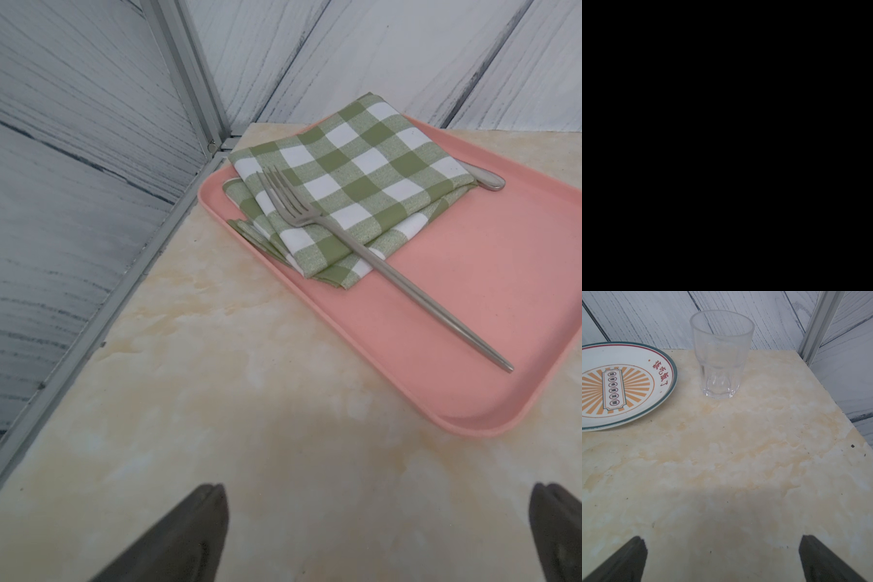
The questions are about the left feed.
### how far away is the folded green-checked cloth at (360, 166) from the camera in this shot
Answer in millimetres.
280 millimeters.

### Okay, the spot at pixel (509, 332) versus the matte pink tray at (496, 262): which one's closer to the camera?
The spot at pixel (509, 332).

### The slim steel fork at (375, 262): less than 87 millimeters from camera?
No.

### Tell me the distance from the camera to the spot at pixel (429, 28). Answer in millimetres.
303 millimeters.

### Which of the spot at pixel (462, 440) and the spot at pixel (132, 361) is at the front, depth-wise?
The spot at pixel (462, 440).

